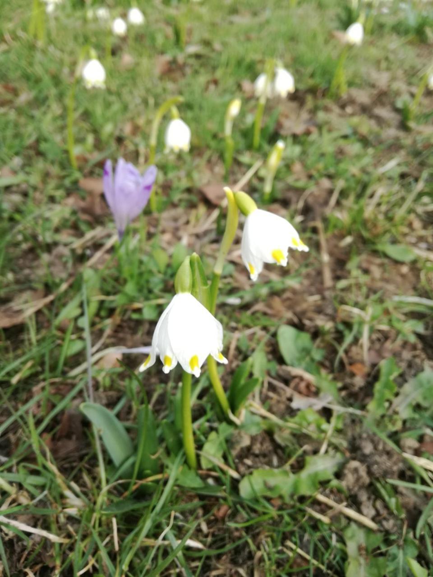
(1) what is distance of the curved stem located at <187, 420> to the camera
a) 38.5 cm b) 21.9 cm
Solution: b
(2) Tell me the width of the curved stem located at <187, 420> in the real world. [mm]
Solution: 3 mm
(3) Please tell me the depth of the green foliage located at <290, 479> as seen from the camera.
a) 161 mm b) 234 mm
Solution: b
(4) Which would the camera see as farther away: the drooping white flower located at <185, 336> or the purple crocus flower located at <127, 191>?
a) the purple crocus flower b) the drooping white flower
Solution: a
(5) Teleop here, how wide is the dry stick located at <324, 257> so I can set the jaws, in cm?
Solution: 0.4 cm
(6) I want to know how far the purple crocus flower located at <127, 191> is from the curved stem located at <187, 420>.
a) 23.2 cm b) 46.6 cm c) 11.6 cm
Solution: c
